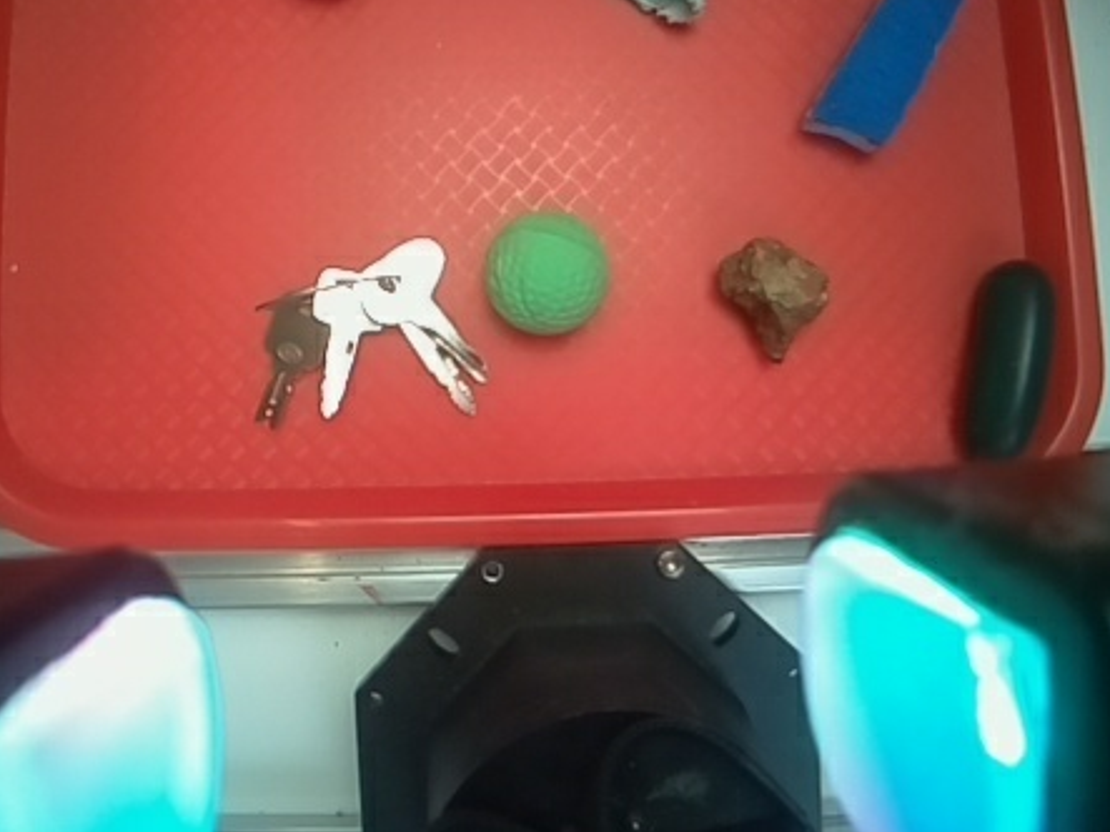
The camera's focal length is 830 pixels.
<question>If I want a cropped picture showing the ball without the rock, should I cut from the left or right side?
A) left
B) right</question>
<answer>B) right</answer>
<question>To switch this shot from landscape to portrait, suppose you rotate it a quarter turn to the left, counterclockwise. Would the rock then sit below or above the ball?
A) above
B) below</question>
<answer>A) above</answer>
